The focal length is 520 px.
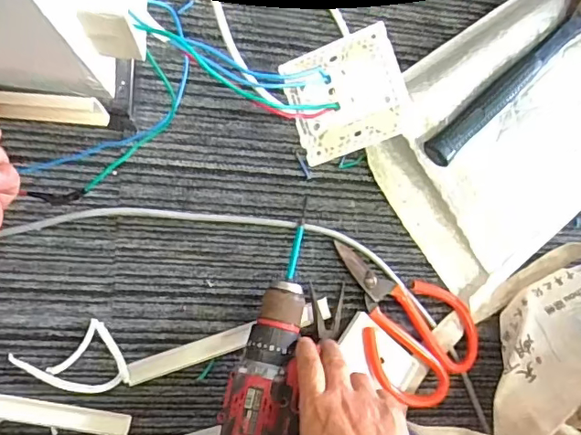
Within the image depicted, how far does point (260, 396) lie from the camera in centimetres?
43.9

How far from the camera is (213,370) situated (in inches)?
19.95

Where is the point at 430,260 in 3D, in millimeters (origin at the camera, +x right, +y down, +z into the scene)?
(148, 46, 546)

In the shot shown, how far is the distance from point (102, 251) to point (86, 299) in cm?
4.7

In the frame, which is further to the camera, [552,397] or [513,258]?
[513,258]

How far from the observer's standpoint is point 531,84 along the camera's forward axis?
19.60 inches

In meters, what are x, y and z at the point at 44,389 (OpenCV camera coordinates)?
(-0.227, 0.159, 0.479)

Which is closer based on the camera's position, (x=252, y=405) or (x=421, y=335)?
(x=252, y=405)

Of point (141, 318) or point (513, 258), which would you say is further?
point (513, 258)

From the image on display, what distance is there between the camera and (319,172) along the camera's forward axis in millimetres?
519

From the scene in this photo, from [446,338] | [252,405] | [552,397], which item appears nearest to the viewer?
[252,405]

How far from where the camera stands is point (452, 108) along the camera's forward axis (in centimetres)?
49.4

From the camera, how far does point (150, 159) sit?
0.495 m

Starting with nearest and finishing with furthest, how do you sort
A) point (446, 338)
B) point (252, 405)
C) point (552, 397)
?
point (252, 405), point (552, 397), point (446, 338)

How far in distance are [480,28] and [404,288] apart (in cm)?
27.5

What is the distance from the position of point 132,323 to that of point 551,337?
0.415 metres

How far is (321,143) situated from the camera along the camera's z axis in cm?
39.5

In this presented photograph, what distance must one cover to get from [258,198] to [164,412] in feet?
0.742

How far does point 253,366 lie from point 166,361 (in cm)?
9.9

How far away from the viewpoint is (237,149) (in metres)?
0.509

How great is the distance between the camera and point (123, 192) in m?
0.491

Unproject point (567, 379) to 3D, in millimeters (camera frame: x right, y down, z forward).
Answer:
(263, 154, 492)

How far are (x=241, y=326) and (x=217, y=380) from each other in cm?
5.7
